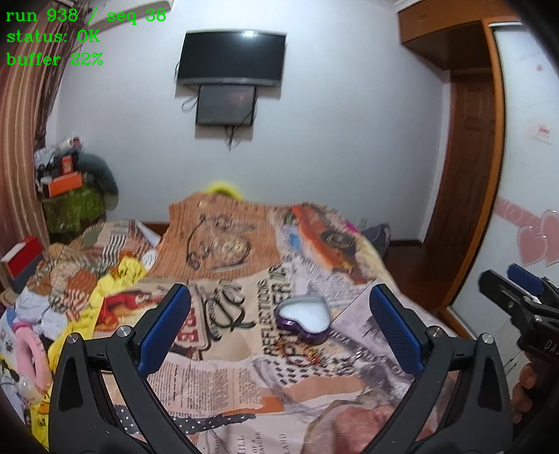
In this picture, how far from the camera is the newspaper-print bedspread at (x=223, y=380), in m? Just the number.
0.228

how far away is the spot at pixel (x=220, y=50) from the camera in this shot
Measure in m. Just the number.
1.064

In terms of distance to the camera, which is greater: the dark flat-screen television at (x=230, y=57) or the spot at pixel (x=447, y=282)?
spot at pixel (x=447, y=282)

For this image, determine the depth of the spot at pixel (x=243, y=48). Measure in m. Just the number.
1.085

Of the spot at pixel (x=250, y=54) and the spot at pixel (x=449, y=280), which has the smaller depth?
spot at pixel (x=250, y=54)

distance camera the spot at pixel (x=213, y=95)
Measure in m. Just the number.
1.193

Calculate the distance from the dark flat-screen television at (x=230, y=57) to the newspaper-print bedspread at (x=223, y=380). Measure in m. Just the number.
1.625

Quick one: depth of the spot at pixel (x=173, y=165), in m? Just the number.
1.395

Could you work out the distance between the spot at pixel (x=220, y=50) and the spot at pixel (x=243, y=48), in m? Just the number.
0.157

